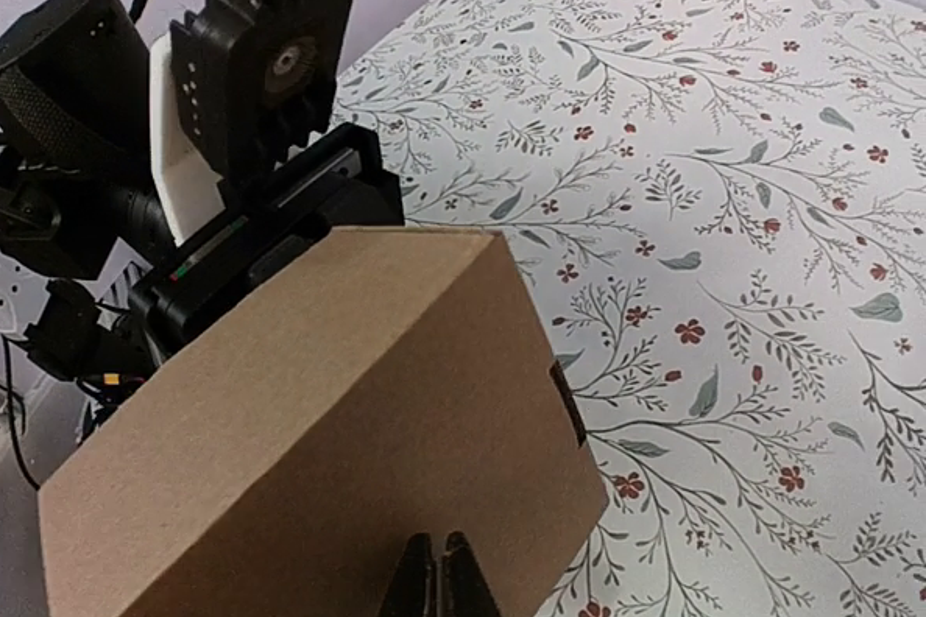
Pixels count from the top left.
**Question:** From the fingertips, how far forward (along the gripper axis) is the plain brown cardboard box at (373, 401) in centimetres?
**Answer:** 0.7

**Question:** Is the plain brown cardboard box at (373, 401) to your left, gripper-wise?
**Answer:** Yes

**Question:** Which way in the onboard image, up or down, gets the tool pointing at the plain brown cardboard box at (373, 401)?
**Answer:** up

